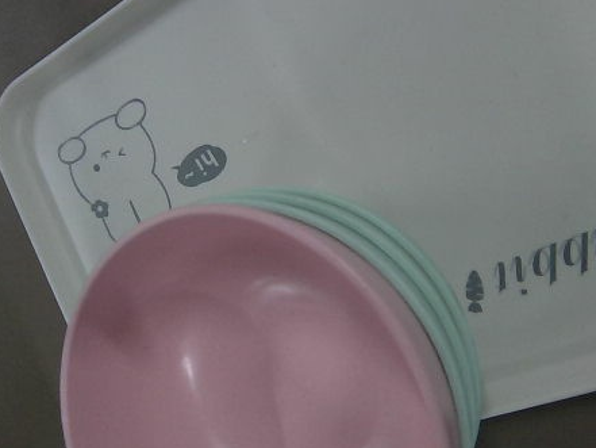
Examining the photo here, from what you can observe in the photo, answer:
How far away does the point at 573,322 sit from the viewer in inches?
9.41

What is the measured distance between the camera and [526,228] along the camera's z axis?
239mm

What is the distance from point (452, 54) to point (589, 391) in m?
0.14

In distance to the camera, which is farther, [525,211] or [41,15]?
[41,15]

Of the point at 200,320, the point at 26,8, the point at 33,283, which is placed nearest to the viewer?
the point at 200,320

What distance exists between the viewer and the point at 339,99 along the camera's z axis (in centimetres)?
25.7

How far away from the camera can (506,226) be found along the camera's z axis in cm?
24.2

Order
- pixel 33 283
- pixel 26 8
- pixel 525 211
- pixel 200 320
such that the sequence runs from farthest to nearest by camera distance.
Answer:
pixel 33 283, pixel 26 8, pixel 200 320, pixel 525 211

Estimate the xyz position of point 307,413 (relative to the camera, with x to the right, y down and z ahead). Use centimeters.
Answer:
(0.4, 7.7, 25.7)

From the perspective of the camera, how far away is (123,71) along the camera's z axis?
293 mm

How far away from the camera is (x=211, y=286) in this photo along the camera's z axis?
253 mm

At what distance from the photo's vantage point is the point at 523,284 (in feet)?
0.80

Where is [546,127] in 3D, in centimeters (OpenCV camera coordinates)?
(9.1, -3.5, 23.1)

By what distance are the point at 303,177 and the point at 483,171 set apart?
2.90 inches

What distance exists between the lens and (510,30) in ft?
0.75

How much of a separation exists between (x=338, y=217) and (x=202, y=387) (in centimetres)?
9.3

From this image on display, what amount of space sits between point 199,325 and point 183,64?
0.12m

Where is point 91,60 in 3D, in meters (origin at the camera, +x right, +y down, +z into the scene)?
(-0.100, -0.079, 0.297)

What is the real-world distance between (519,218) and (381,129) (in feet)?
0.21

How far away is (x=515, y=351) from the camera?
0.815 feet

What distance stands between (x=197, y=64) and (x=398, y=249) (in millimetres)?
121

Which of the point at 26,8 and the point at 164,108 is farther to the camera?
the point at 26,8

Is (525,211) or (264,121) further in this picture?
(264,121)
